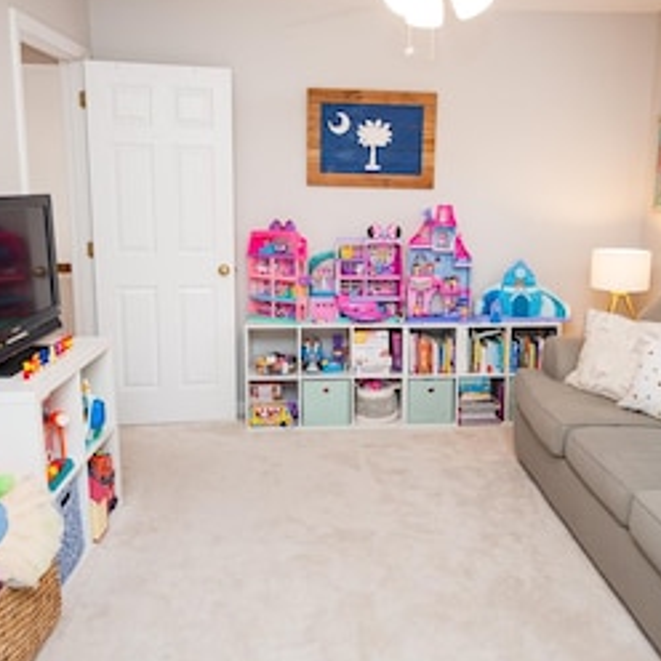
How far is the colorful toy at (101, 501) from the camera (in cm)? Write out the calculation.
Opposite edges: (97, 451), (101, 540)
Real span ≈ 37.9 cm
Span in the image = √((101 - 97)² + (540 - 451)²) = 89 px
Focal length ≈ 650 px
Distance = focal length · real span / span in the image = 650 · 37.9 / 89 = 276.8 cm
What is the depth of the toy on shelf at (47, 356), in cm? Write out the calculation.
Opposite edges: (20, 374), (73, 336)
Real span ≈ 25.8 cm
Span in the image = √((73 - 20)² + (374 - 336)²) = 65 px
Distance = focal length · real span / span in the image = 650 · 25.8 / 65 = 258.0 cm
